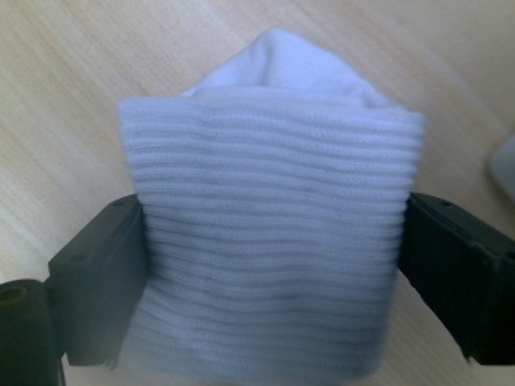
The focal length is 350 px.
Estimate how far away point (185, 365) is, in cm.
9.9
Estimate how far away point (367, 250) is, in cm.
8.7
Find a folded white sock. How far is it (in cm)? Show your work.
Position in the image: (267, 250)
Edge pixels: (144, 207), (404, 207)
Size in the image = 404 - 144 = 260 px
True size ≈ 6.6 cm
Distance from the camera = focal length × true size / size in the image = 350 × 6.6 / 260 = 8.9 cm
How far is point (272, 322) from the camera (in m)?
0.09
